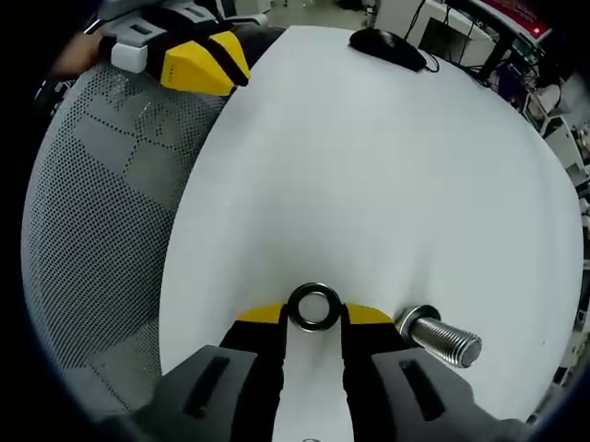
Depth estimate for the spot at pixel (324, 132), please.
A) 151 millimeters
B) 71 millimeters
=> A)
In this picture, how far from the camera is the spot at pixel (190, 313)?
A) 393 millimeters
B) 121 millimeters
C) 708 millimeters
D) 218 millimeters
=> B)
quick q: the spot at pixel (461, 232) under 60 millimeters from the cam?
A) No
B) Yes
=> A)
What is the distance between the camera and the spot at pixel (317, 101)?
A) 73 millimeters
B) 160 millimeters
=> B)
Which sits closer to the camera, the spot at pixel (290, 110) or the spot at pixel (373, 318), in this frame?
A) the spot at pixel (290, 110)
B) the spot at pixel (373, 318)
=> B)
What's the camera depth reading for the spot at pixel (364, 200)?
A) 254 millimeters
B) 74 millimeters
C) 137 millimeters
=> C)
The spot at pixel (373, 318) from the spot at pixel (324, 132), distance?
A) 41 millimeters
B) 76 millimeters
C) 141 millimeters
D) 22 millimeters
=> C)
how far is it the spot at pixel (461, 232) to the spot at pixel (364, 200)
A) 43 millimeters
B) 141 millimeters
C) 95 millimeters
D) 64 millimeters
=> C)
